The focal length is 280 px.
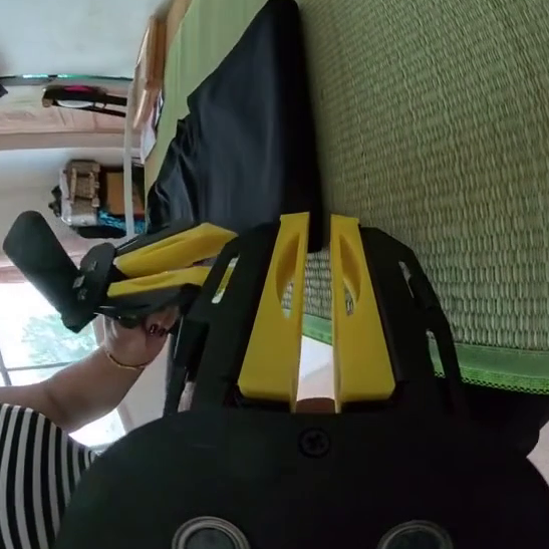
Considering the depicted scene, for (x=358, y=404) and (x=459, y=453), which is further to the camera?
(x=358, y=404)

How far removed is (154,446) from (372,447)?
0.141 ft

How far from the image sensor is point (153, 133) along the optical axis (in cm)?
92.1

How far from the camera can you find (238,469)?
1.87 inches

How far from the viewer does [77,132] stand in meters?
1.886

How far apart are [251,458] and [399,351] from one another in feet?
0.144

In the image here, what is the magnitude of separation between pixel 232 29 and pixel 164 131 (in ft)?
1.783

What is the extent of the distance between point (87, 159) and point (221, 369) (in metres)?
3.003

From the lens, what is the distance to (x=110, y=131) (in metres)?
2.011

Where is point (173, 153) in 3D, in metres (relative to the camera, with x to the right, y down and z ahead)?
(-0.228, -0.253, 0.561)

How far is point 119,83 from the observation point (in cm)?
120.5

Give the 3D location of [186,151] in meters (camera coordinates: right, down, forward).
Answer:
(-0.173, -0.224, 0.489)

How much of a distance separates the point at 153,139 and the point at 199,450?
3.634 ft

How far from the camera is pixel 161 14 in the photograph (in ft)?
2.579

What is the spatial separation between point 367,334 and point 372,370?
0.011m

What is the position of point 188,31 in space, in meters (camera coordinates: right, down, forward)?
(-0.244, -0.581, 0.522)

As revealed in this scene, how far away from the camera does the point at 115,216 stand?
8.451ft

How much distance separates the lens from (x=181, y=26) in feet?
1.935

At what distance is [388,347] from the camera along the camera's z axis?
0.229ft
